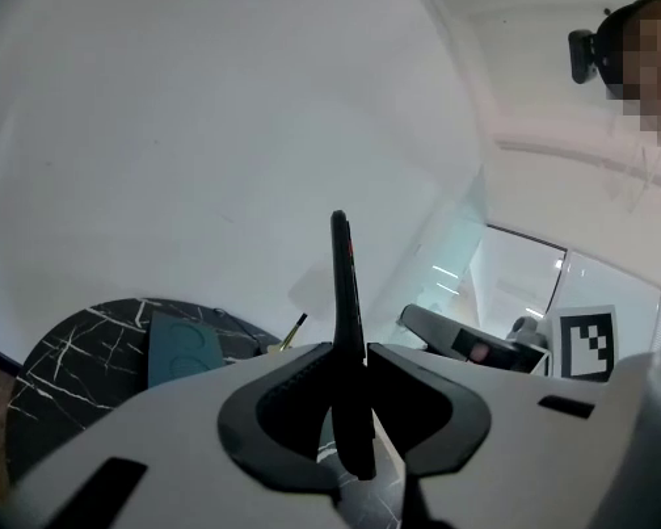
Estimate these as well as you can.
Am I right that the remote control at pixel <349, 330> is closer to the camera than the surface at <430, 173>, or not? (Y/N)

Y.

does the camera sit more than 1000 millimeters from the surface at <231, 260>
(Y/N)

N.

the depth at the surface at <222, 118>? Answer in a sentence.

From the lens, the surface at <222, 118> is about 42.8 centimeters away.

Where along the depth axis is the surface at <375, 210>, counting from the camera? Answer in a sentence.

From where the picture was taken, the surface at <375, 210> is about 86.1 centimeters away.

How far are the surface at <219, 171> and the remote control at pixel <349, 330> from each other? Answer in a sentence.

A string stretched from the surface at <219, 171> to the remote control at pixel <349, 330> would measure 58.1 centimeters.

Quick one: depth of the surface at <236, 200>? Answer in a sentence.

From the viewpoint of this photo, the surface at <236, 200> is 54.6 centimeters away.

